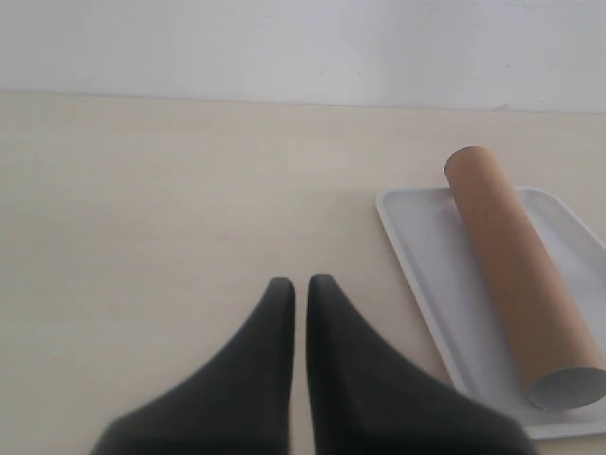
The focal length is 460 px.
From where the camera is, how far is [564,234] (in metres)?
0.449

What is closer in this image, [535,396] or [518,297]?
[535,396]

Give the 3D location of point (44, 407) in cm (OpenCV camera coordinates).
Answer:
(-15.0, 11.7, 27.5)

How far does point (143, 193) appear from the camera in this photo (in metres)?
0.461

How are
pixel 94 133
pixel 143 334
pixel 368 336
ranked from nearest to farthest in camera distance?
1. pixel 368 336
2. pixel 143 334
3. pixel 94 133

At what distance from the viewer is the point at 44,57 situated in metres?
0.612

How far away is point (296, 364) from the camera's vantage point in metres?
0.314

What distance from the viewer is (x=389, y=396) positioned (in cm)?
6.4

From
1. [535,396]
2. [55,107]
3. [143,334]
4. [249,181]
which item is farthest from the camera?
[55,107]

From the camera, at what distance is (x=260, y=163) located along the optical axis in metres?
0.526

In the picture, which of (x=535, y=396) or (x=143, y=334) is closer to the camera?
(x=535, y=396)

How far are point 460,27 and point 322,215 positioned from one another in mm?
360

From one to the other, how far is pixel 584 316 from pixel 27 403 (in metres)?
0.391

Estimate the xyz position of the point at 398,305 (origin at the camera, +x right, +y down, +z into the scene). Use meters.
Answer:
(0.075, 0.076, 0.359)

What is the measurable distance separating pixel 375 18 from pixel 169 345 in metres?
0.487

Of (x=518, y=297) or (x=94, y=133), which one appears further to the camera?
(x=94, y=133)

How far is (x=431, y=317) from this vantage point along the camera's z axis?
1.140 feet

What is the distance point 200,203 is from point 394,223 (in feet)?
0.620

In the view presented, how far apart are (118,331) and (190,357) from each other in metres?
0.056

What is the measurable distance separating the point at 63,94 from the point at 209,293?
44.4 cm

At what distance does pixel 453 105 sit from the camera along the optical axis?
697 millimetres

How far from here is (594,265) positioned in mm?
415

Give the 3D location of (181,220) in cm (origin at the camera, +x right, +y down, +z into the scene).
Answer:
(-11.0, 1.3, 42.9)
